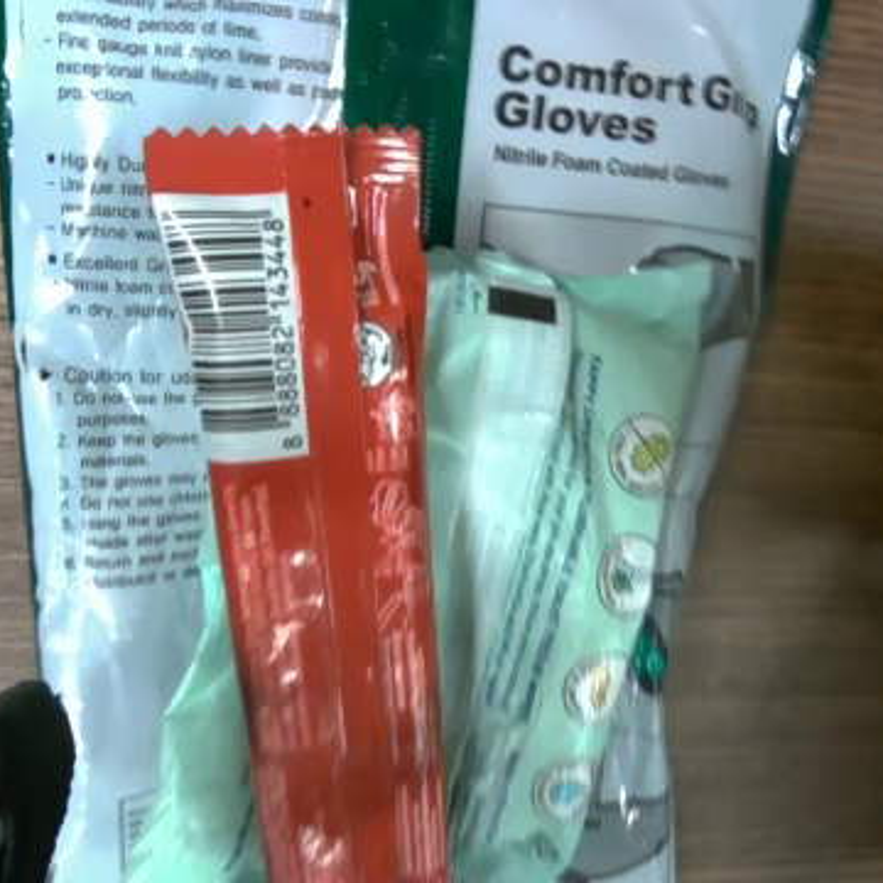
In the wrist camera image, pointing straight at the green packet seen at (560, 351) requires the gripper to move up.
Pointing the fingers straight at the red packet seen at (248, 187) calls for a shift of 2.8 centimetres left and 5.8 centimetres up.
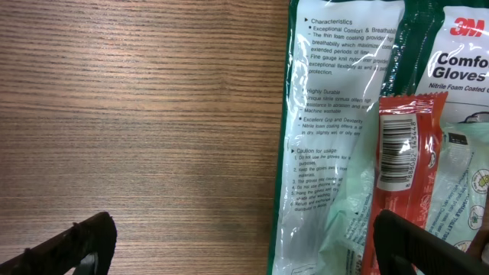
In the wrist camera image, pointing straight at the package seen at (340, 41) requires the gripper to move up.
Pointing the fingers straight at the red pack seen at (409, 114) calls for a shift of 6.7 centimetres right and 3.7 centimetres up.
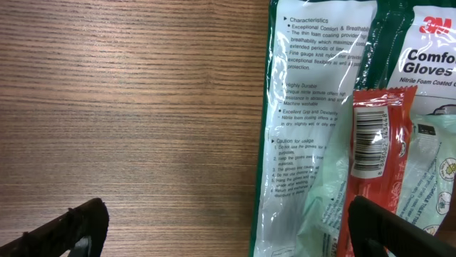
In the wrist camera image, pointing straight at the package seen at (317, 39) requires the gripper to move up.
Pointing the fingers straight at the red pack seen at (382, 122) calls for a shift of 6.7 centimetres right and 3.1 centimetres up.
